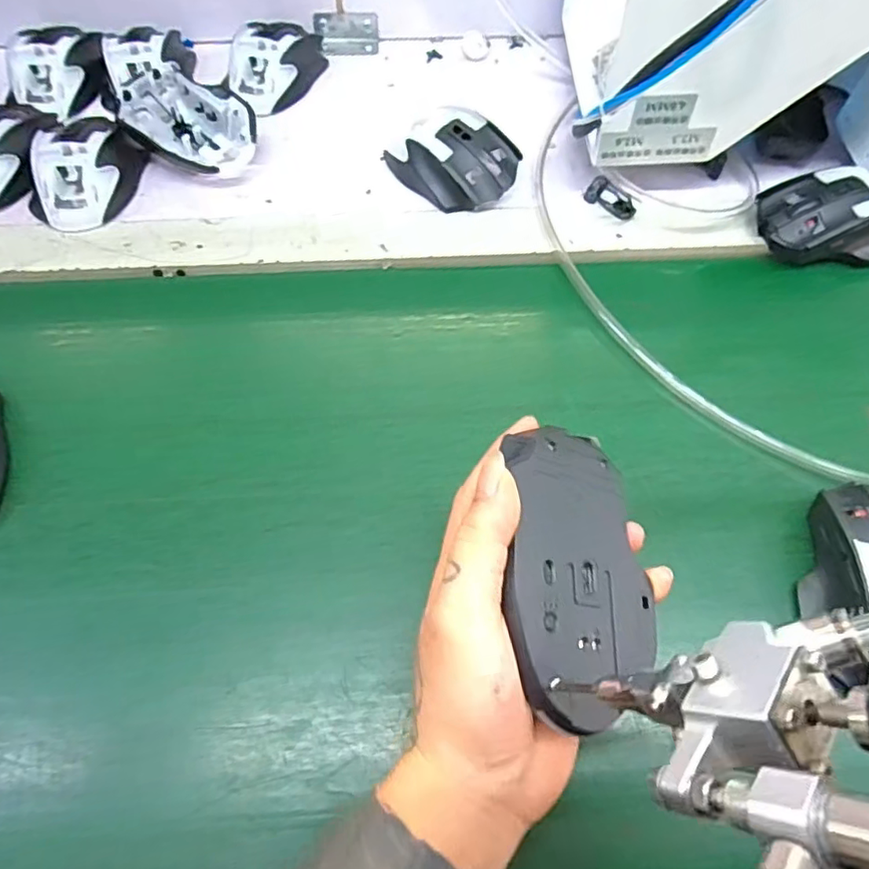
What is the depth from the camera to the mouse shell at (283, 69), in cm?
52.7
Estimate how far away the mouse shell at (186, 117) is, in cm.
47.4
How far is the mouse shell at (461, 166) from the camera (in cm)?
45.9
